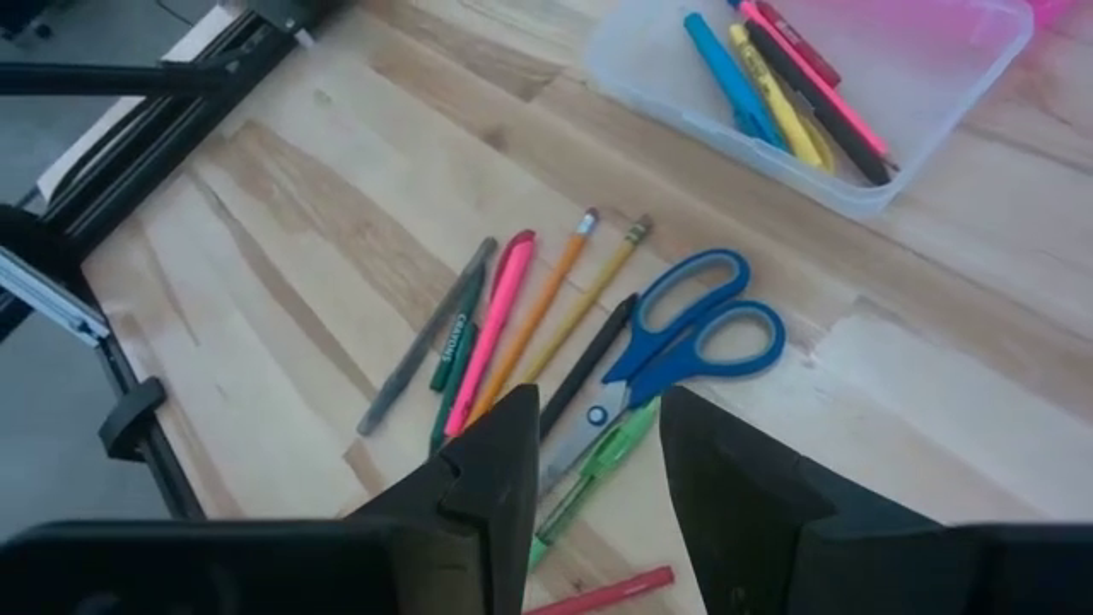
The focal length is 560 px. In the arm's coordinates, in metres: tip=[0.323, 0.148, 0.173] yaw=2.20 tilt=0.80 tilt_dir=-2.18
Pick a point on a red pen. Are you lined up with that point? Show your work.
Red pen: at (654, 581)
Where the gripper would land, going straight down: (690, 485)
Error right in the picture ≈ -0.020 m
Error up in the picture ≈ -0.043 m
Picture right, in the arm's axes = (cos(yaw), sin(yaw)) = (cos(2.20), sin(2.20)) = (-0.589, 0.808)
Picture up, in the arm's axes = (-sin(yaw), cos(yaw)) = (-0.808, -0.589)
Move = error right × picture right + error up × picture up = -0.020 × (-0.589, 0.808) + (-0.043) × (-0.808, -0.589) = (0.047, 0.009) m
New position = tip + move = (0.323, 0.148) + (0.047, 0.009) = (0.370, 0.157) m
Length of the move = √(0.047² + 0.009²) = 0.048 m
Lined up (within 0.02 m)? 0.048 ≥ 0.02, so no
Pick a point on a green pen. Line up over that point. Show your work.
Green pen: at (624, 436)
Where the gripper would land, going straight down: (690, 485)
Error right in the picture ≈ -0.031 m
Error up in the picture ≈ 0.025 m
Picture right, in the arm's axes = (cos(yaw), sin(yaw)) = (cos(2.20), sin(2.20)) = (-0.589, 0.808)
Picture up, in the arm's axes = (-sin(yaw), cos(yaw)) = (-0.808, -0.589)
Move = error right × picture right + error up × picture up = -0.031 × (-0.589, 0.808) + 0.025 × (-0.808, -0.589) = (-0.002, -0.040) m
New position = tip + move = (0.323, 0.148) + (-0.002, -0.040) = (0.321, 0.108) m
Length of the move = √((-0.002)² + (-0.040)²) = 0.040 m
Lined up to begin with (within 0.02 m)? 0.040 ≥ 0.02, so no
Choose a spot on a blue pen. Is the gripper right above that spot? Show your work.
Blue pen: at (757, 125)
Where the gripper would land, going straight down: (690, 485)
Error right in the picture ≈ 0.059 m
Error up in the picture ≈ 0.202 m
Picture right, in the arm's axes = (cos(yaw), sin(yaw)) = (cos(2.20), sin(2.20)) = (-0.589, 0.808)
Picture up, in the arm's axes = (-sin(yaw), cos(yaw)) = (-0.808, -0.589)
Move = error right × picture right + error up × picture up = 0.059 × (-0.589, 0.808) + 0.202 × (-0.808, -0.589) = (-0.198, -0.071) m
New position = tip + move = (0.323, 0.148) + (-0.198, -0.071) = (0.125, 0.077) m
Length of the move = √((-0.198)² + (-0.071)²) = 0.210 m
Lined up (within 0.02 m)? 0.210 ≥ 0.02, so no
